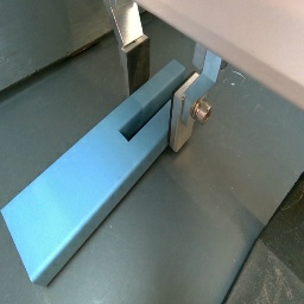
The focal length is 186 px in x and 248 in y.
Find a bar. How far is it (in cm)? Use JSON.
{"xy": [97, 183], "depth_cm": 11.6}
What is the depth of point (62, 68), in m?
0.194
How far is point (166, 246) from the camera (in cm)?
11.0
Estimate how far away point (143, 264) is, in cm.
10.5
